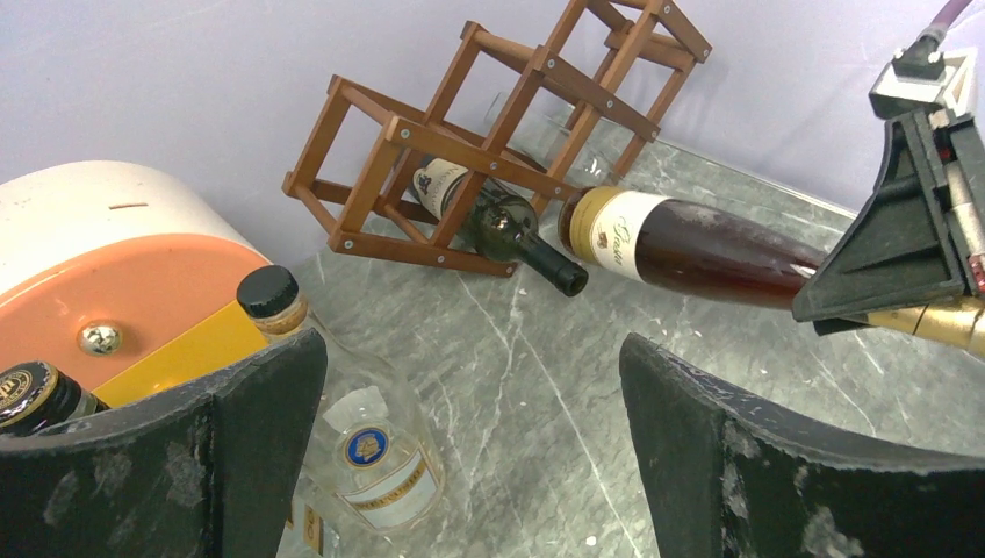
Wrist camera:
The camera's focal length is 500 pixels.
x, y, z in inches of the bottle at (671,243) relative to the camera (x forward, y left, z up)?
(14.9, -5.4, 1.1)
